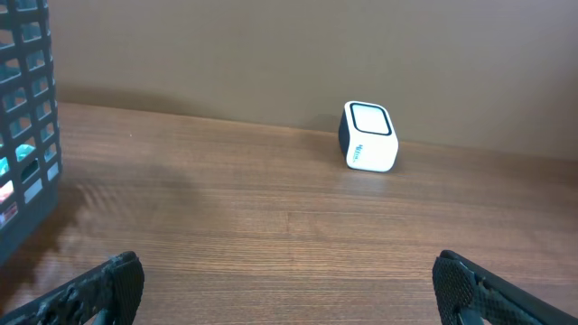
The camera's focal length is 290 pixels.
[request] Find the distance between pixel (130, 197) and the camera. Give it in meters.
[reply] ~0.365 meters
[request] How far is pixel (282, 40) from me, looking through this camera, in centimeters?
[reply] ~54.9 centimeters
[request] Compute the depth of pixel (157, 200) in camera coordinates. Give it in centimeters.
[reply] ~36.7 centimeters
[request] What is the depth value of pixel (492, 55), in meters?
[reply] ~0.599 meters
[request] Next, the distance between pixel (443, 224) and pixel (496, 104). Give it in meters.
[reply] ~0.403 meters
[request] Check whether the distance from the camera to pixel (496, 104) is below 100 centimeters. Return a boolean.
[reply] true
